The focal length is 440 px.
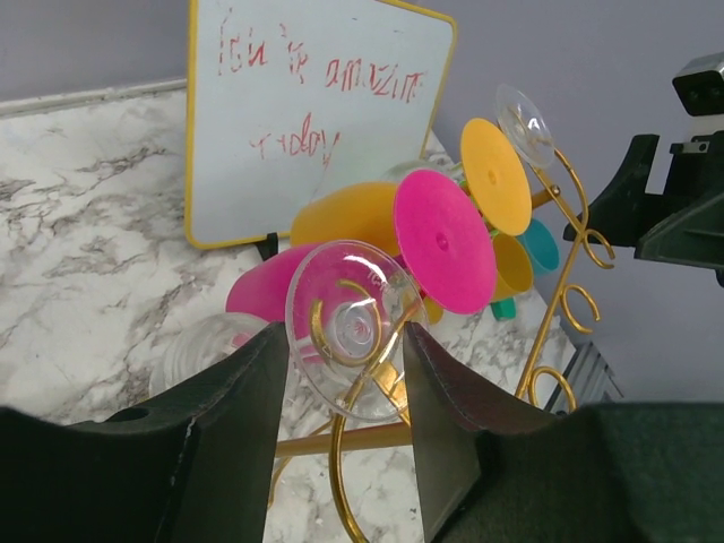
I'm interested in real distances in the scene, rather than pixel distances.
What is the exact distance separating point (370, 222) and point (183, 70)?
1.425ft

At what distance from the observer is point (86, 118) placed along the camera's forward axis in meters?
0.492

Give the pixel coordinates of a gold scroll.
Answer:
(351,440)

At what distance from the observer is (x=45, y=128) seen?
1.516ft

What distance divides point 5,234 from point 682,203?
60.4 cm

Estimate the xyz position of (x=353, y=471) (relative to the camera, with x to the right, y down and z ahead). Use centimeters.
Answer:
(-1.4, 22.9, 52.2)

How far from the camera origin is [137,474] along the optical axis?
0.167ft

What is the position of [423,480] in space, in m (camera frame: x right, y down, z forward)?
(0.013, 0.046, 0.099)

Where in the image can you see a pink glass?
(444,240)

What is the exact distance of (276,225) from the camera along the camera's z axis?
0.542m

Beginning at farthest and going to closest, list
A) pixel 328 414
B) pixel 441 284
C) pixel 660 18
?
pixel 660 18 → pixel 328 414 → pixel 441 284

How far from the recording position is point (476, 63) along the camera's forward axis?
0.821 meters

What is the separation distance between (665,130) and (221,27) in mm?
673

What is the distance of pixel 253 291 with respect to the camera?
0.283 metres

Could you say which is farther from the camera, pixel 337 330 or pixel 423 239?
pixel 423 239

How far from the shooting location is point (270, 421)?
0.389 feet

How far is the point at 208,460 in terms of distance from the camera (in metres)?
0.072

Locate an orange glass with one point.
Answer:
[494, 175]

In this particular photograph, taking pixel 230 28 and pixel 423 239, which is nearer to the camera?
pixel 423 239

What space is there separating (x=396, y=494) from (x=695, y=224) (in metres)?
0.432
